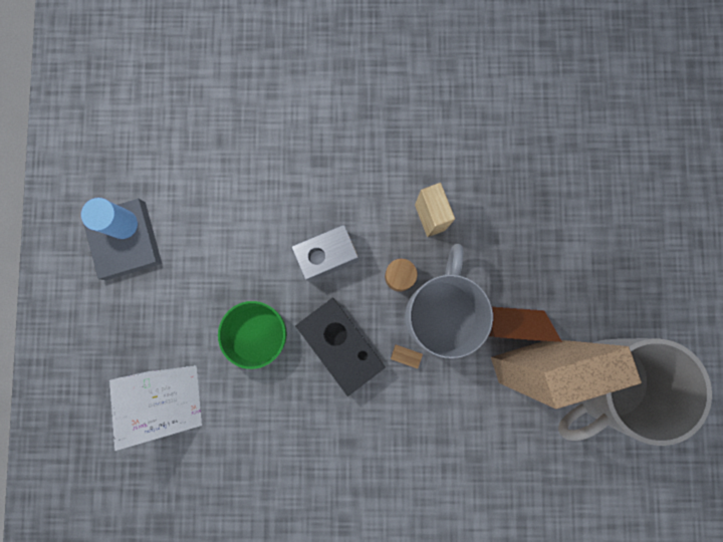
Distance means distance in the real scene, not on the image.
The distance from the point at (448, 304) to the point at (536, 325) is 0.10 meters.
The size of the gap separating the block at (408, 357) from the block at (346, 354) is 0.01 meters.
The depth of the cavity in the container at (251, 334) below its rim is 0.03 meters.
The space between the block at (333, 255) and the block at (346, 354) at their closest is 0.03 meters.
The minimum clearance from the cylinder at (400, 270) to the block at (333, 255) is 0.03 meters.
